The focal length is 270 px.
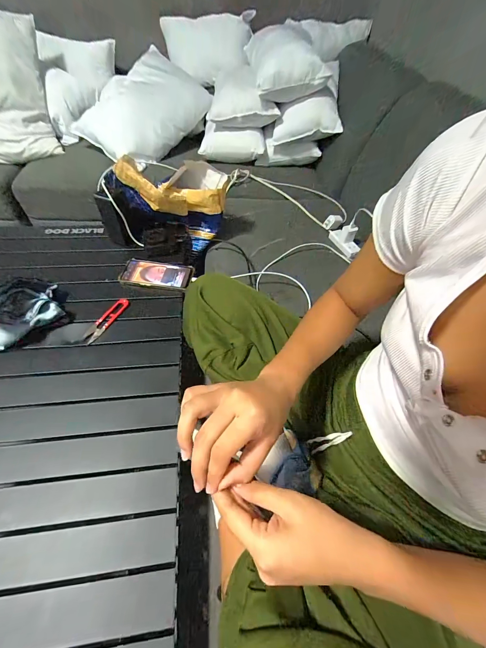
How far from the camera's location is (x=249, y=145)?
3.592 ft

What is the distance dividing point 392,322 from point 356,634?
0.288 metres

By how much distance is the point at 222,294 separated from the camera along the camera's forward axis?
48.1 cm

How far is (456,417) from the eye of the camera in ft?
0.687

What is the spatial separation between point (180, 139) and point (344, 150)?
68.9cm

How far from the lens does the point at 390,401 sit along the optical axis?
338mm

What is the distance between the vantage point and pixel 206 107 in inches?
49.02

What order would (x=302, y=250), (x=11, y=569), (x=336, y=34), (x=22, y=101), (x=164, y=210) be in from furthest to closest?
(x=336, y=34), (x=22, y=101), (x=302, y=250), (x=164, y=210), (x=11, y=569)

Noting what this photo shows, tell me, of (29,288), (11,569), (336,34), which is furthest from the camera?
(336,34)

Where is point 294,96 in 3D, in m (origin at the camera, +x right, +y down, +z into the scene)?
(0.183, -0.806, 0.962)

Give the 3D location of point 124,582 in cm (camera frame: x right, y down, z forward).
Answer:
(-14.8, 32.5, 34.0)

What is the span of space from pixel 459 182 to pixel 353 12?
155.9 centimetres

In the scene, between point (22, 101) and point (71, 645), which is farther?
point (22, 101)

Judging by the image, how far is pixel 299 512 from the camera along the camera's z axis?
213mm

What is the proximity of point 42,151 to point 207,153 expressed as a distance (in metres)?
0.651

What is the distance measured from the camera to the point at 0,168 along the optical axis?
1.026 meters

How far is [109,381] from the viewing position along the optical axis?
1.634 feet

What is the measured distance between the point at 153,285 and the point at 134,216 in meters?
0.228

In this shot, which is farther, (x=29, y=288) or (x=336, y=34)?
(x=336, y=34)

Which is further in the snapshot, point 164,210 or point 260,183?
point 260,183

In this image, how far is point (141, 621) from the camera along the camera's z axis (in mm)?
321

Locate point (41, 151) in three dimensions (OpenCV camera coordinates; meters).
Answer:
(-0.799, -0.683, 1.076)

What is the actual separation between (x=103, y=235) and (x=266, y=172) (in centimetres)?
76.2
